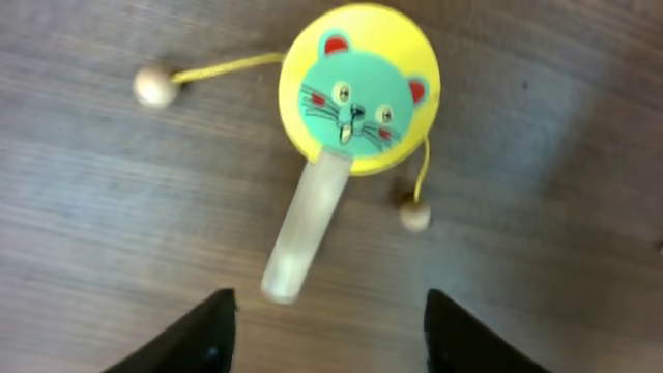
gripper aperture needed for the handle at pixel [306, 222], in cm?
1.5 cm.
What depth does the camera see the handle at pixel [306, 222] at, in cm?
11.3 cm.
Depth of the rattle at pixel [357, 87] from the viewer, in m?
0.100 m.
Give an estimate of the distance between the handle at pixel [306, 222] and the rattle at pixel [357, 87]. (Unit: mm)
46 mm.
